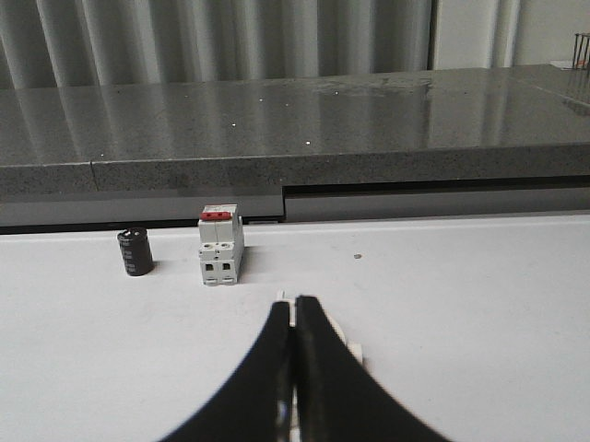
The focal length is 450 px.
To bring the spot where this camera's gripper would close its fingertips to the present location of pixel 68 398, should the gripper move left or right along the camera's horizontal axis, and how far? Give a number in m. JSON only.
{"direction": "left", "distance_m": 0.172}

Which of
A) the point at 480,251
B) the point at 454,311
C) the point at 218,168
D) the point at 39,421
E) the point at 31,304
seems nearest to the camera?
the point at 39,421

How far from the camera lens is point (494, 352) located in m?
0.37

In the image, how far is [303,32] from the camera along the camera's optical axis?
1025mm

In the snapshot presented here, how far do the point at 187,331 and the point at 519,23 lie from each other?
1034 mm

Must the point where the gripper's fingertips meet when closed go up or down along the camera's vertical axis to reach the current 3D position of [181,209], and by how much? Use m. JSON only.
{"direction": "up", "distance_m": 0.033}

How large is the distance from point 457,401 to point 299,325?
0.28 meters

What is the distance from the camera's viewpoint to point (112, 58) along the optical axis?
3.532 feet

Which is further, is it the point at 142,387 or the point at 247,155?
the point at 247,155

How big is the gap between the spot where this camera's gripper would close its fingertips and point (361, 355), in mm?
274

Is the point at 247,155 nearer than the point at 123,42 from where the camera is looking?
Yes

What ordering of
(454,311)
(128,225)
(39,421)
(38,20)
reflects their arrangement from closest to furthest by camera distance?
(39,421) < (454,311) < (128,225) < (38,20)

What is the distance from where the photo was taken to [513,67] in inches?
41.85

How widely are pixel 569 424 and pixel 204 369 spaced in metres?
0.26

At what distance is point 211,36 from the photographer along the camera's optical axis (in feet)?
3.42

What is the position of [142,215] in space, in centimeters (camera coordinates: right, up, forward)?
(-19.5, -0.7, 59.4)

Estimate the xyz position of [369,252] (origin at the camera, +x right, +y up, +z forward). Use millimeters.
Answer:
(89, -49, 521)

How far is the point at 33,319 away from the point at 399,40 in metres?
0.94

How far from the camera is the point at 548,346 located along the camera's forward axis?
0.37 metres

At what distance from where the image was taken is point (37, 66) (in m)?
1.10

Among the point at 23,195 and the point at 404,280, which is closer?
the point at 404,280

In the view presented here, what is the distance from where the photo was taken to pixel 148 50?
105.6cm

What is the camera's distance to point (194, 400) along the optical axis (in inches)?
13.35

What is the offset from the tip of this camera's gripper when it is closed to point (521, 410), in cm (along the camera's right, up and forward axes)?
(15.6, -10.7, 20.0)

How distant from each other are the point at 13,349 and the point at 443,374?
0.36m

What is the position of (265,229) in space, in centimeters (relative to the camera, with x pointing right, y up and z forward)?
(-3.4, -2.5, 58.5)

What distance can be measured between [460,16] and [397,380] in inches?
36.76
